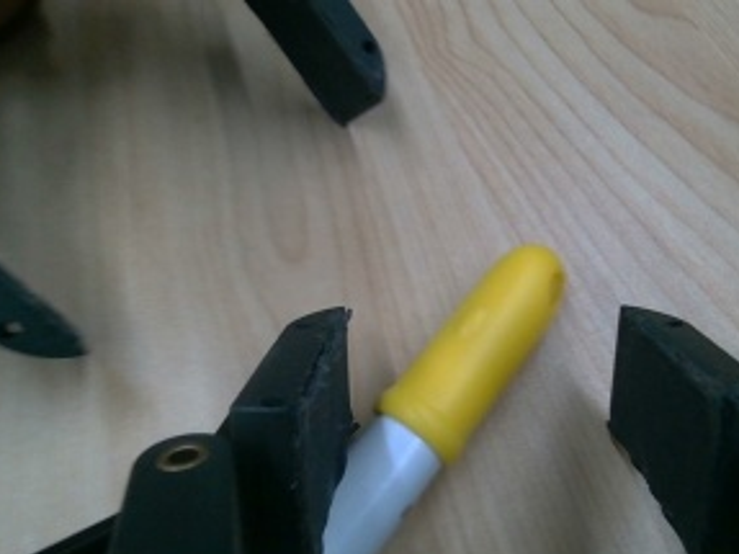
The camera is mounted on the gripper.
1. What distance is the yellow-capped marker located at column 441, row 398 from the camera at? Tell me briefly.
9.3 cm or so.
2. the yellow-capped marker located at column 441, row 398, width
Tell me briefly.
Just about 1.5 cm.
